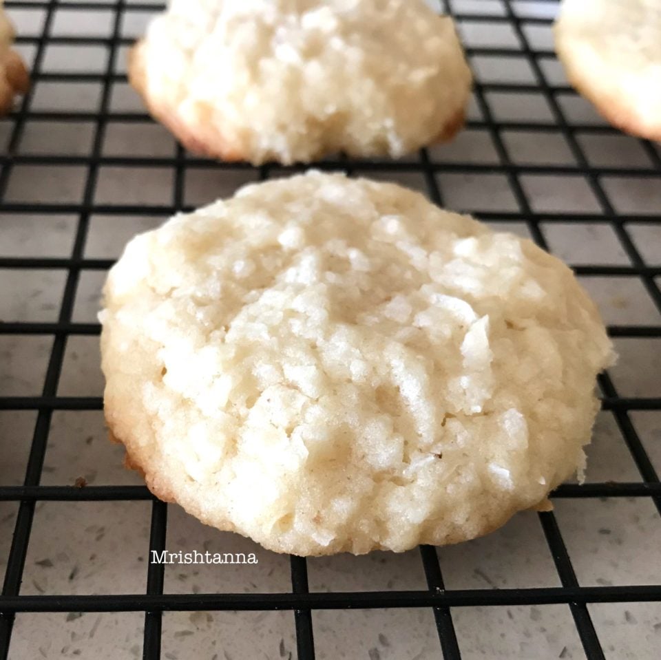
Camera-to-cookie near 348,367 range?
Answer: 153mm.
Measure the straight-line distance from the spot at 283,306 to the cookie near 348,367.
Answer: 13mm.
Find the depth of the spot at 452,450.
Answer: 151mm.
How far off is the spot at 156,295 from whoever took this picture?
Answer: 165mm.
